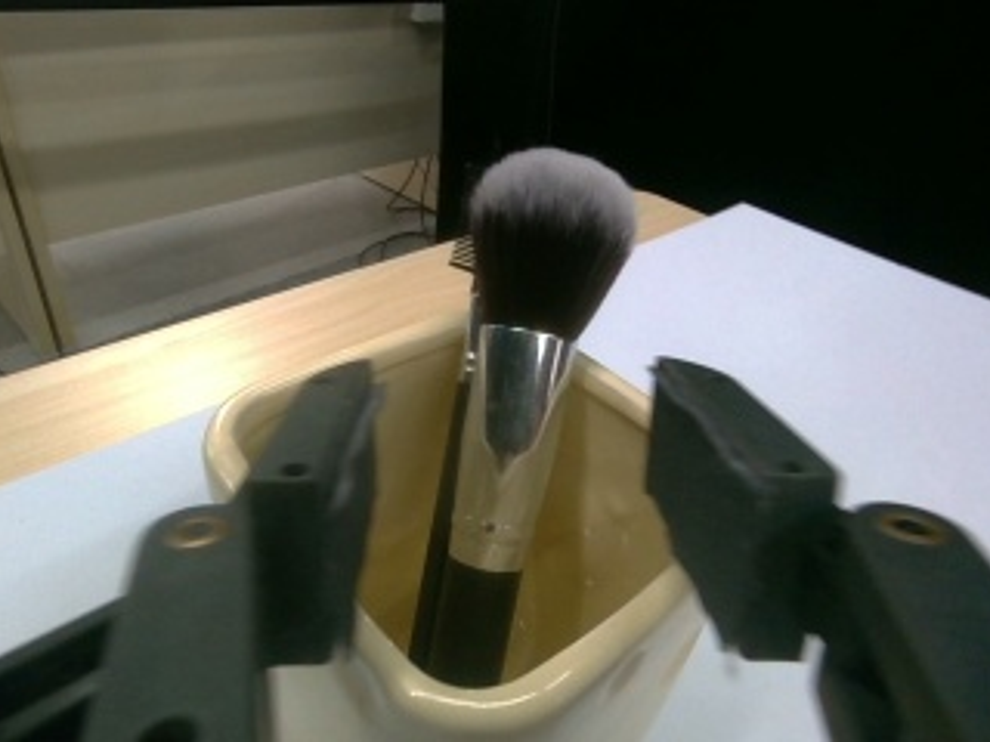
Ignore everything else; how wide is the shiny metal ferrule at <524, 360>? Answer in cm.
Best guess: 1.9 centimeters.

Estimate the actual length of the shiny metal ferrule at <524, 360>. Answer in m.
Somewhere around 0.050 meters.

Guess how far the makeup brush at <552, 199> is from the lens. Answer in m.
It's roughly 0.131 meters from the lens.

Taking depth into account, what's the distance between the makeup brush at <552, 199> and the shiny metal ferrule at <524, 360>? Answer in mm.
My estimate is 32 millimeters.

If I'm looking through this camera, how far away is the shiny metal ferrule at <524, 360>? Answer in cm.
13.5 centimeters or so.

